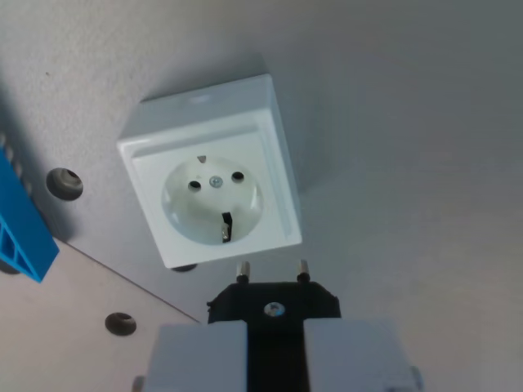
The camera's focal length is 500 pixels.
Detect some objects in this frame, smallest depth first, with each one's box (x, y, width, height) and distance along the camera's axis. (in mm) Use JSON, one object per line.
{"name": "white power socket", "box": [118, 75, 184, 193], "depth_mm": 209}
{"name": "blue plastic part", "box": [0, 152, 59, 131], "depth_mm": 235}

